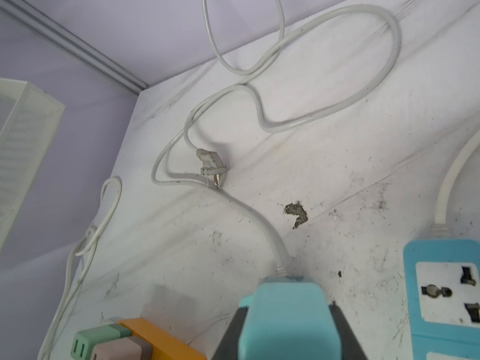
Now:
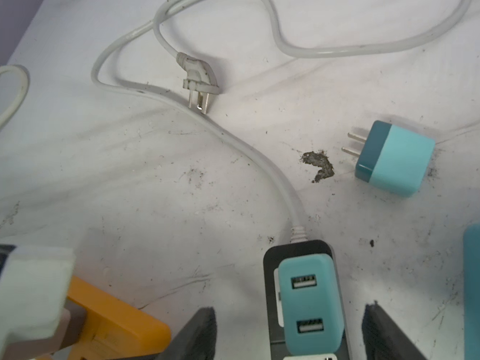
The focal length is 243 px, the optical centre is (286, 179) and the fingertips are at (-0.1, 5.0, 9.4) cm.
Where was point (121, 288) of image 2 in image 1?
[176, 329]
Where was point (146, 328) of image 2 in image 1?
[187, 359]
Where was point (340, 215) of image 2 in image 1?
[314, 253]
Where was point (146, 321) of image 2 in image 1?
[189, 353]
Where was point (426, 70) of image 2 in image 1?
[370, 116]
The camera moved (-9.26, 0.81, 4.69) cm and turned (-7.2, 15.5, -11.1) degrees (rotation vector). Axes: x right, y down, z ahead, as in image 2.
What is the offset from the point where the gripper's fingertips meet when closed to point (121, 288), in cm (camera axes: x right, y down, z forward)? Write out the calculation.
Same point in image 1: (176, 329)
Lens distortion: small
With the camera's turn undone = (176, 329) rotated by (7.2, -15.5, 11.1) degrees = (65, 281)
Parallax in x = 65 - 121 = -56 px
Pixels from centre = 65 - 286 = -221 px
Depth = (focal length * move right - pixels from centre * move ahead) / parallax = (243 * (-9.26) - (-221) * 4.69) / (-56) = (-2250.18 - (-1036.49)) / (-56) = -1213.69 / (-56) = 21.7 cm
Right of the camera ≈ -14.8 cm
Down from the camera ≈ 9.1 cm
Offset = (right, down, depth) - fingertips = (-14.8, 9.1, 21.7) - (-0.1, 5.0, 9.4) = (-14.7, 4.1, 12.3) cm
Would the fingertips close on that exact spot? no
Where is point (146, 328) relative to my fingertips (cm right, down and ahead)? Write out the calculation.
Same point in image 1: (187, 359)
Lens distortion: small
With the camera's turn undone = (187, 359) rotated by (7.2, -15.5, 11.1) degrees = (76, 312)
Parallax in x = 76 - 146 = -70 px
Pixels from centre = 76 - 286 = -210 px
Depth = (focal length * move right - pixels from centre * move ahead) / parallax = (243 * (-9.26) - (-210) * 4.69) / (-70) = (-2250.18 - (-984.9)) / (-70) = -1265.28 / (-70) = 18.1 cm
Right of the camera ≈ -10.5 cm
Down from the camera ≈ 10.5 cm
Offset = (right, down, depth) - fingertips = (-10.5, 10.5, 18.1) - (-0.1, 5.0, 9.4) = (-10.4, 5.5, 8.7) cm
Would the fingertips close on that exact spot? no
